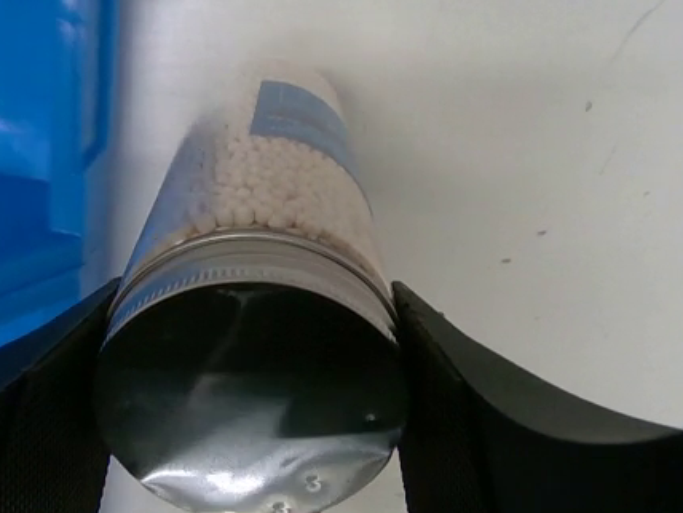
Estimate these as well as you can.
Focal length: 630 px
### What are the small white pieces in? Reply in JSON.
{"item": "small white pieces", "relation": "in", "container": "clear container"}

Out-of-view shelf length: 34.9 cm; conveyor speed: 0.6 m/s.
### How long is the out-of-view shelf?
The out-of-view shelf is 34.9 cm long.

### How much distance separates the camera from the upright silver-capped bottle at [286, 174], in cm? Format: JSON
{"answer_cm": 13.6}

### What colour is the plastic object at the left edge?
The plastic object at the left edge is blue.

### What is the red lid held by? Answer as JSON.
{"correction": "The lid is silver, not red.", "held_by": "black gripper fingers"}

